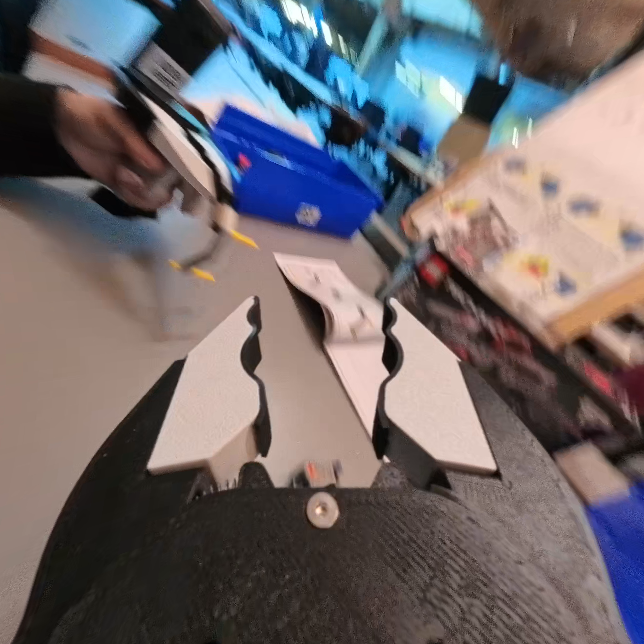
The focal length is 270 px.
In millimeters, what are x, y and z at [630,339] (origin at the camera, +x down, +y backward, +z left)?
(89, -1335, -1524)

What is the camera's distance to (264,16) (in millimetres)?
4037

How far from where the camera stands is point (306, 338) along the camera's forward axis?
12.81 inches

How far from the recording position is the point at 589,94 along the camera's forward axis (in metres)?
0.446

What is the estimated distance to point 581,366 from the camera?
0.933 ft

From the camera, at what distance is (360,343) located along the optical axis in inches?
14.24

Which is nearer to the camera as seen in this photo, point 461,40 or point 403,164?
point 403,164

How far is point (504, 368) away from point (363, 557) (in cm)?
33.1

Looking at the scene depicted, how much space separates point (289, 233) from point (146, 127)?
296 millimetres

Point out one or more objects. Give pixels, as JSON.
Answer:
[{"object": "beam", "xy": [204, 274]}]

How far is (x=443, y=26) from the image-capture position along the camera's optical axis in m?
4.557

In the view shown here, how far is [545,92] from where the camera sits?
4.624 m

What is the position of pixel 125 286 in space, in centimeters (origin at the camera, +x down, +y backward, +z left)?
(-3.4, -25.7, 18.7)

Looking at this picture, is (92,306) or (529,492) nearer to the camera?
(529,492)

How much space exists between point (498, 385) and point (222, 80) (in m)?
1.343

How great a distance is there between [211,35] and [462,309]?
366 millimetres

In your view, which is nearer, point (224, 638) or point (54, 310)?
point (224, 638)

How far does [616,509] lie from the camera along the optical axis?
0.308 m
